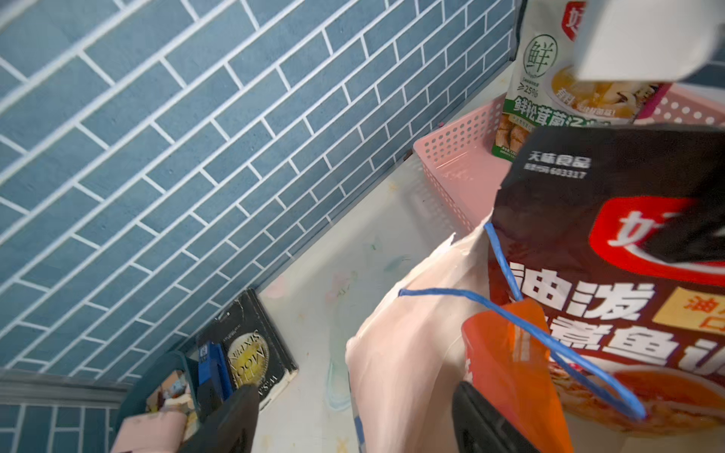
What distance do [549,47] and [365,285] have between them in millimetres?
429

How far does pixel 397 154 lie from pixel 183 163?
0.439 m

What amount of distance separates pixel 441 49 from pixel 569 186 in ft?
1.744

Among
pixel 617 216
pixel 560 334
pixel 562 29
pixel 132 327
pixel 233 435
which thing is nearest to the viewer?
pixel 233 435

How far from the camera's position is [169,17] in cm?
28.8

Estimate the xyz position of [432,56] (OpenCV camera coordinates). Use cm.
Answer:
(16.1, -36.2, 52.5)

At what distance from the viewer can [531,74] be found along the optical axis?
0.374 metres

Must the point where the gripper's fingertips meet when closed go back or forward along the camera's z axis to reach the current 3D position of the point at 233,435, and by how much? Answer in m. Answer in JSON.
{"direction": "back", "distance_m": 0.019}

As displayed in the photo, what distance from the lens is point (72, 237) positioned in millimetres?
351

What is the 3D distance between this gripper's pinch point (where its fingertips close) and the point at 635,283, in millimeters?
153

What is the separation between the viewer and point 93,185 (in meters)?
0.332

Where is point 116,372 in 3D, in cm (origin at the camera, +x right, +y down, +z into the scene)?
(-48.2, 24.5, 51.2)

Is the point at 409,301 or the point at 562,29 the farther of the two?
the point at 562,29

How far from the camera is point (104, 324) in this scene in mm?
450

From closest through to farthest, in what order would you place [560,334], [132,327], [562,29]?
[560,334]
[562,29]
[132,327]

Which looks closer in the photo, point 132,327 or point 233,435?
point 233,435

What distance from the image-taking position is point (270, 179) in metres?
0.472

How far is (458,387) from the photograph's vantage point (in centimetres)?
8.9

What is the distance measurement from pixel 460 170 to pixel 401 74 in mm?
217

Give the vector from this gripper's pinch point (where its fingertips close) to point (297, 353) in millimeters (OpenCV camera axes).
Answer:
(-104, 139, 369)

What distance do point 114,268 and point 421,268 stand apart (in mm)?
490

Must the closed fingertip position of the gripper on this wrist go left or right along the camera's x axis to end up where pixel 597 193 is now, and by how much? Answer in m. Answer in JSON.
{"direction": "right", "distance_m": 0.120}

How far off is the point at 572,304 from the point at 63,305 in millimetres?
641

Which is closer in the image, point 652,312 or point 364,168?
point 652,312

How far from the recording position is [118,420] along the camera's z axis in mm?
486

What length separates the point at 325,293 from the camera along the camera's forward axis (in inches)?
19.94

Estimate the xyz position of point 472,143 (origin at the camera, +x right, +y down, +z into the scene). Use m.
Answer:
(0.250, -0.197, 0.538)
